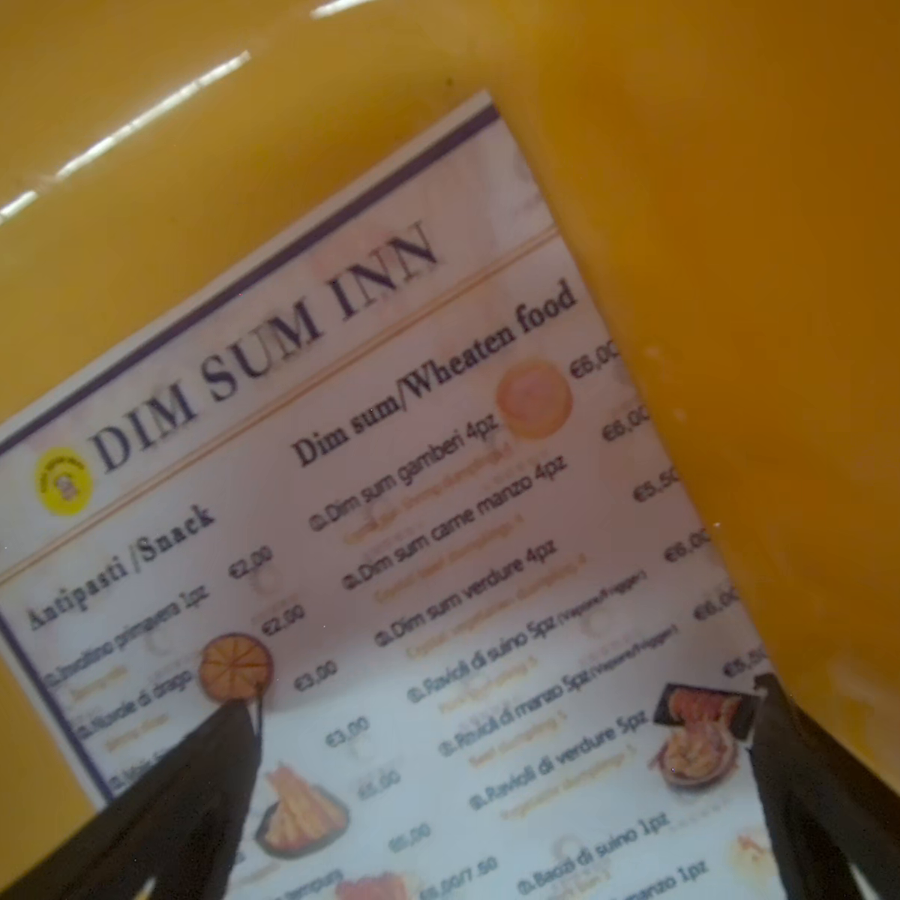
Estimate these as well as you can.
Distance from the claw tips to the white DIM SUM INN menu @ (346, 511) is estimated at 5 cm.
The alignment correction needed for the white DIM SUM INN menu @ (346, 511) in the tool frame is 3 cm left and 3 cm up.
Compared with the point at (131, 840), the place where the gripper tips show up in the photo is higher.
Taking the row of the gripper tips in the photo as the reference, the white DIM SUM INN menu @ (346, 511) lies above it.
